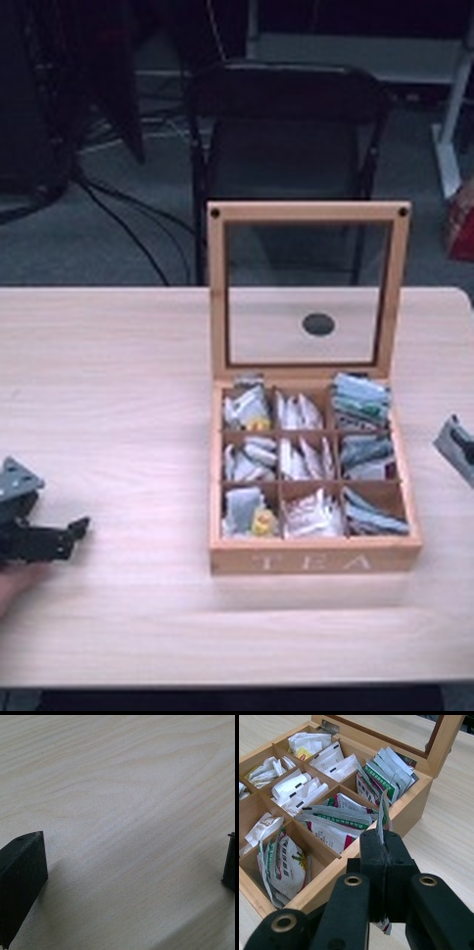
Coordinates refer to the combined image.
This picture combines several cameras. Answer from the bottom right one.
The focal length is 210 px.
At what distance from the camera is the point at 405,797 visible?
236 mm

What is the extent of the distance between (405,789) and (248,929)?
0.23 metres

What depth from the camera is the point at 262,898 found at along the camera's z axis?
0.18 metres

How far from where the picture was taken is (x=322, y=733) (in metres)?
0.33

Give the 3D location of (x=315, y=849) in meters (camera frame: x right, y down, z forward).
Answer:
(-0.044, 0.019, 0.234)

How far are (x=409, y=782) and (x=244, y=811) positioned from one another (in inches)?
7.71

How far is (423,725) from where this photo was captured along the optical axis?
0.47 meters

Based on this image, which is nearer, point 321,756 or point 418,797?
point 418,797

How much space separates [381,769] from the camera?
0.804ft

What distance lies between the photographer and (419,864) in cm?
26.9

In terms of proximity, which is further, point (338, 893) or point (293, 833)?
point (293, 833)

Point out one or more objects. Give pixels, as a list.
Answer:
- tea packet (380, 820)

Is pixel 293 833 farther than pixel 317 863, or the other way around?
pixel 317 863

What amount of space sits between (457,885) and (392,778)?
5.87 inches

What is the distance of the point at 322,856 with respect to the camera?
0.23 metres

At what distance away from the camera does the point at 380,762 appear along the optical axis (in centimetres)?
25.8

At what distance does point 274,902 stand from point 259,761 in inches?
8.91

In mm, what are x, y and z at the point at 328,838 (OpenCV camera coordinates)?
(-30, 7, 232)
